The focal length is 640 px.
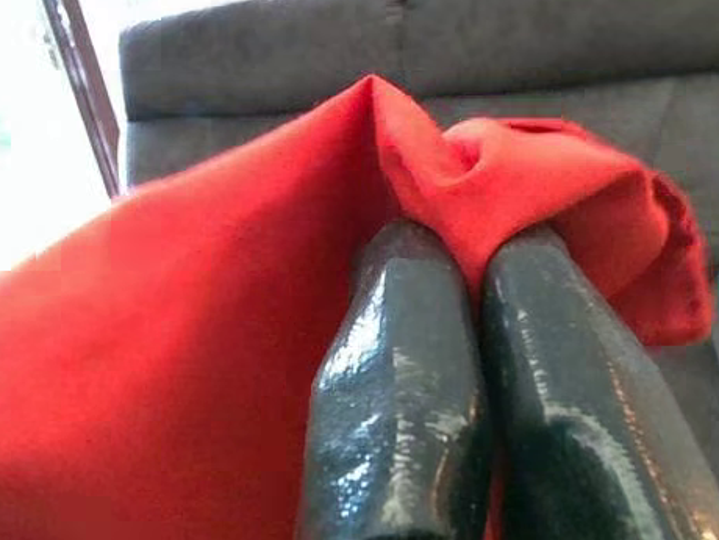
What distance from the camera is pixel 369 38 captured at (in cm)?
100.4

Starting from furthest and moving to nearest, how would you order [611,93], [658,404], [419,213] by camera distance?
[611,93] → [419,213] → [658,404]

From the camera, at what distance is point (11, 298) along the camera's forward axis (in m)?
0.10

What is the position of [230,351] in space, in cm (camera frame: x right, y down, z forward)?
(-1.8, 1.1, 9.0)

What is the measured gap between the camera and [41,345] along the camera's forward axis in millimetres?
93

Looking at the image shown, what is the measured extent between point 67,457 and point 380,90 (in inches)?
2.62

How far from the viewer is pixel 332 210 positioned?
95mm

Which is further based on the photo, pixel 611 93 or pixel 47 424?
pixel 611 93

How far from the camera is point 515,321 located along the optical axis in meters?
0.06

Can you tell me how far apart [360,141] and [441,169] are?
19mm

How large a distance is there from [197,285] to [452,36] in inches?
36.37

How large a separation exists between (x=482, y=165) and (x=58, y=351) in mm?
65

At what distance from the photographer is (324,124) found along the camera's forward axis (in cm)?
9.6

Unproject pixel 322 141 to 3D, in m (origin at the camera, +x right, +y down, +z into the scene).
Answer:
(-0.006, -0.020, 0.095)

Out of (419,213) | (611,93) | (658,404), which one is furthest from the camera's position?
(611,93)

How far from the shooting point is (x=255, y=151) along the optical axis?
0.10 meters

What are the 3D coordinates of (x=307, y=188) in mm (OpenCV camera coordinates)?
(-8, -12, 94)

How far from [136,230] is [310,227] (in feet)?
0.09

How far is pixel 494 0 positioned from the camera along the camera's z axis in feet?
2.91

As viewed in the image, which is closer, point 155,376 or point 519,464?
point 519,464

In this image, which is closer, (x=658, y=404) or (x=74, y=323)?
(x=658, y=404)

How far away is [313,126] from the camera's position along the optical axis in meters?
0.10

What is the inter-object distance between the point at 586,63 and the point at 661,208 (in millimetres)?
866
